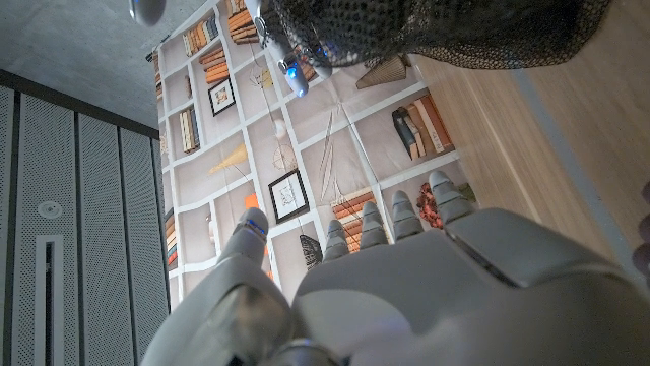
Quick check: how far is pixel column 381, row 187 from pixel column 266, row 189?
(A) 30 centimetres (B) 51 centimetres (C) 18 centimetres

(A)

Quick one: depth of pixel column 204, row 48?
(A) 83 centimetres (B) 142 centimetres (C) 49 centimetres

(A)

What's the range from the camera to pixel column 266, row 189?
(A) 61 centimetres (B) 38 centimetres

(A)

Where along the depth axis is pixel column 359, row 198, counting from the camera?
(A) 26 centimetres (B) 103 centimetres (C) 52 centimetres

(C)

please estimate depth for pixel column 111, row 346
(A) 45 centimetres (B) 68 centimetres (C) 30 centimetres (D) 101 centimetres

(D)

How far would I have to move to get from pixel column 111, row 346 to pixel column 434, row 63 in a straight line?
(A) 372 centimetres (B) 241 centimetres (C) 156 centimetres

(C)

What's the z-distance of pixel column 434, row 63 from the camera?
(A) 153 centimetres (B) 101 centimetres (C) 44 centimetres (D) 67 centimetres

(C)

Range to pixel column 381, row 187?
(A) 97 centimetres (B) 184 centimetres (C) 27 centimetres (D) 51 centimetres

(D)

